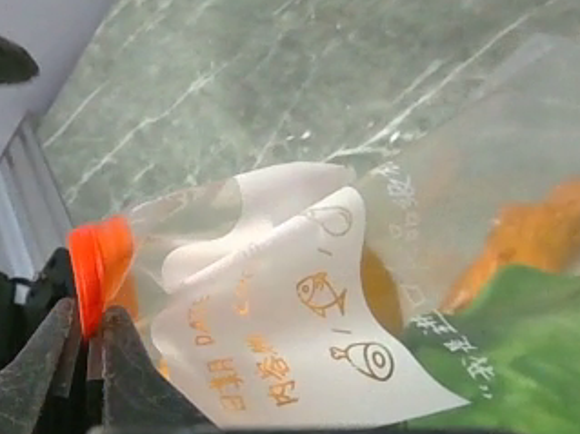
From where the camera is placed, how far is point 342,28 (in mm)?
513

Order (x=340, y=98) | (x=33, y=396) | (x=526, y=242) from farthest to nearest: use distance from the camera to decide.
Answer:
(x=340, y=98)
(x=526, y=242)
(x=33, y=396)

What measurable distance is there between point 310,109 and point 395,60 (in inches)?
2.55

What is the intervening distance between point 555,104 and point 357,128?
11.6 centimetres

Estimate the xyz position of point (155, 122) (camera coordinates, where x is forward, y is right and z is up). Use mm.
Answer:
(628, -108, 76)

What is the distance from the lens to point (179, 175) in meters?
0.590

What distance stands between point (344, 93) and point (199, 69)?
154 millimetres

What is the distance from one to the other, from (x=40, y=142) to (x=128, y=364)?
702 mm

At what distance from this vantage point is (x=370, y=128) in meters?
0.477

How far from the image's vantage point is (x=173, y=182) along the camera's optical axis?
592mm

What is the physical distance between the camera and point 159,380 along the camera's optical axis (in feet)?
0.326

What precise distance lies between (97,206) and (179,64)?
13.9cm

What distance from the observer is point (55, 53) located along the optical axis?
29.56 inches

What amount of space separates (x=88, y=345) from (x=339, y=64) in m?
0.412

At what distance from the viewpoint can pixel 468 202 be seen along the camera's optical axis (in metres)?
0.408

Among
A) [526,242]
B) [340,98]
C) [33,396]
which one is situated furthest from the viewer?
[340,98]

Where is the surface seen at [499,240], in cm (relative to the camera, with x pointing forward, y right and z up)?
(39.7, 9.5, -1.1)

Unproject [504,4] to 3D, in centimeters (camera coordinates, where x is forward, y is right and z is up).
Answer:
(43.8, 10.8, 11.0)

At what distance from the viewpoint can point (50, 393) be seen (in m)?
0.094

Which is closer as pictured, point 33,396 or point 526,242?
point 33,396

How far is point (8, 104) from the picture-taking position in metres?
0.768
